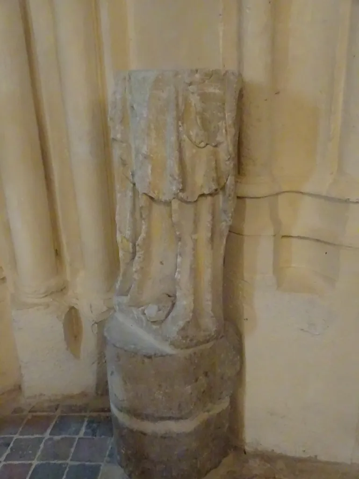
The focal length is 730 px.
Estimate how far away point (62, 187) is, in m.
2.551
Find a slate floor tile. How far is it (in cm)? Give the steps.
Pixel: (24, 449)
Edge pixels: (3, 459), (43, 439)
Size in pixels = √((43 − 3)² + (459 − 439)²) = 45 px
Actual size ≈ 15.0 cm
Depth = focal length × actual size / size in pixels = 730 × 15.0 / 45 = 243.3 cm
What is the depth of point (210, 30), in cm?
217.6
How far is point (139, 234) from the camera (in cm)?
216.4
